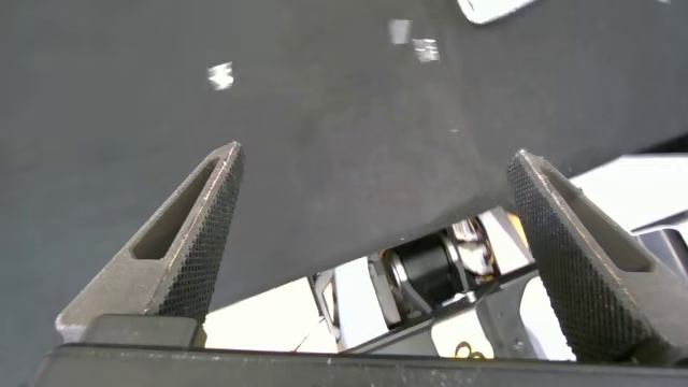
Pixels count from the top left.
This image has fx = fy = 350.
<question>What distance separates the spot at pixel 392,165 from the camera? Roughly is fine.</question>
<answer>15 inches</answer>
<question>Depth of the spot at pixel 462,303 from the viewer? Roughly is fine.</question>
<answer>14 inches</answer>
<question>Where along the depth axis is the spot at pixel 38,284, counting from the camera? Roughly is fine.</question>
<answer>13 inches</answer>
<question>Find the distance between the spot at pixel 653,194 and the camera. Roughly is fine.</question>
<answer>17 inches</answer>
